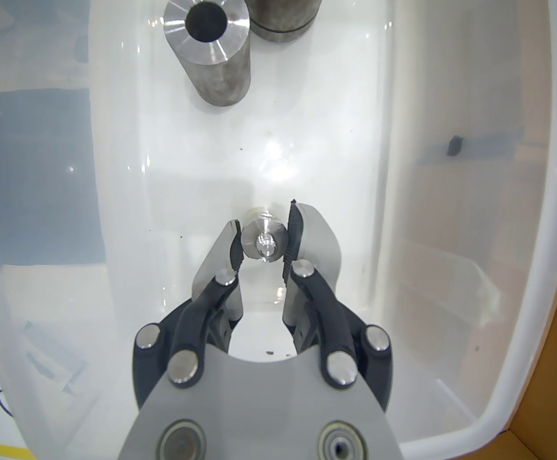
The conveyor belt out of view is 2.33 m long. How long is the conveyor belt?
2.33 m

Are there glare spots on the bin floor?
Yes, some bright reflections

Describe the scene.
A two-fingered gripper reaches into a pale plastic bin, with its fingers on either side of a small shiny metal part. Two larger metal cylindrical parts sit near the top of the view, one of them with a dark hole in its end.

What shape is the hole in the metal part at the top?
Round

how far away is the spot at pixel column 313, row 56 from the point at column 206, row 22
7.8 cm.

